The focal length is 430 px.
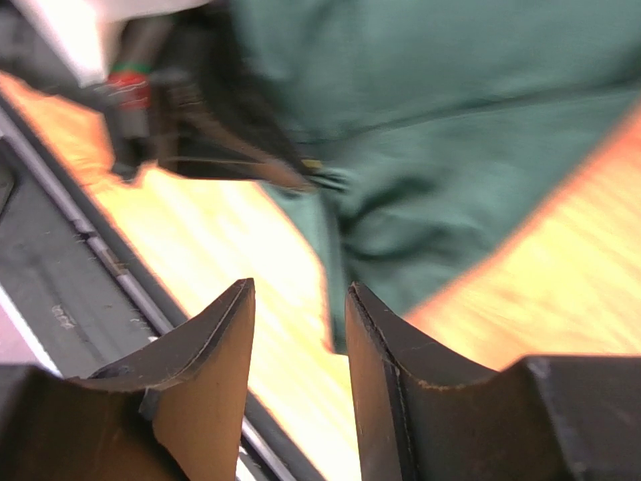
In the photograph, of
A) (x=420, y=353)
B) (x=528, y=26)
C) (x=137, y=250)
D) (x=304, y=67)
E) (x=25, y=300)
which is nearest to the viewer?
(x=420, y=353)

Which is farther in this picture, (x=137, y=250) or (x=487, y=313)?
(x=137, y=250)

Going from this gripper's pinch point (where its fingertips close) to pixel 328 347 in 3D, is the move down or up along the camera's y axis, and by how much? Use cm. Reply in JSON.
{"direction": "down", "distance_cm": 5.2}

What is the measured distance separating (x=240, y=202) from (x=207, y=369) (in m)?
0.22

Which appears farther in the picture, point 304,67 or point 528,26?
point 304,67

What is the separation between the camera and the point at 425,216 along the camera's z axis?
0.24 meters

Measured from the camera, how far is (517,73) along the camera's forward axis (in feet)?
0.71

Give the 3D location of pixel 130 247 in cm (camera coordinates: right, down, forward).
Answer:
(-15.8, 0.6, 35.1)

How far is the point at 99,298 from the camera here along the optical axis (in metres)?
0.36

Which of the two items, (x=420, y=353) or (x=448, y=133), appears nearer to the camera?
(x=420, y=353)

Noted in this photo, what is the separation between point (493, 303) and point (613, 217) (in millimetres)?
69

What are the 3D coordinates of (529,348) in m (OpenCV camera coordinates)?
(0.108, 0.056, 0.228)

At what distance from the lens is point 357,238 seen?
25.9 cm

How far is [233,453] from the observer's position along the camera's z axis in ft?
0.34

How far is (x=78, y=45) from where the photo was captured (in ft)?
0.51

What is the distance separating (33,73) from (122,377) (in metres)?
0.16

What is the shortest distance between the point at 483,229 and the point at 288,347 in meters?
0.14

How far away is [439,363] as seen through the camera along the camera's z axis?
7.6 centimetres

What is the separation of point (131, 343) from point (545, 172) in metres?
0.32

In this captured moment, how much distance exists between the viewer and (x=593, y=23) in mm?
202

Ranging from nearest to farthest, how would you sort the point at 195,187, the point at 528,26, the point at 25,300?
the point at 528,26 → the point at 195,187 → the point at 25,300

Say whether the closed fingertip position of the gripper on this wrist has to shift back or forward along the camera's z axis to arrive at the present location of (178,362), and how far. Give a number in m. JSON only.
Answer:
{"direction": "back", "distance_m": 0.073}

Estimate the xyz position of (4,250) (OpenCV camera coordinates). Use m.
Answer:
(-0.310, 0.010, 0.403)

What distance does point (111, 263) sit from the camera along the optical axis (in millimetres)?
360

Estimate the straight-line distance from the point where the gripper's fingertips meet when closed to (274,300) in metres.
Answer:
0.14

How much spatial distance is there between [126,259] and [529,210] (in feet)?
0.99

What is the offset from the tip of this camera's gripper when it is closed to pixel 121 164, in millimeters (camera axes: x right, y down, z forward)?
(-87, -53, 51)
